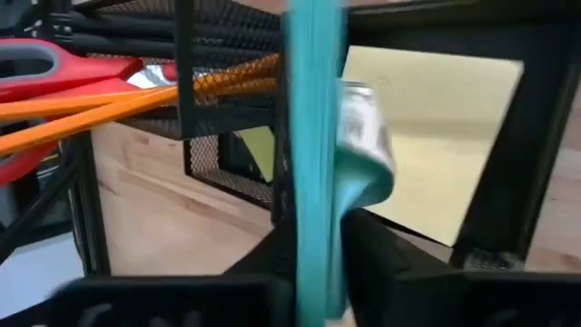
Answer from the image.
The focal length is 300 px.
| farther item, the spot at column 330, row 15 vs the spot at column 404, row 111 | spot at column 404, row 111 |
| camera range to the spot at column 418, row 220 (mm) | 162 |
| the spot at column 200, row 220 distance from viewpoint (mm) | 299 |
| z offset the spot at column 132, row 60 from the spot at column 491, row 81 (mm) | 28 |
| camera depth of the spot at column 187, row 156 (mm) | 290 |
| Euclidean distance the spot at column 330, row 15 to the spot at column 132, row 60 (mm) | 125 |
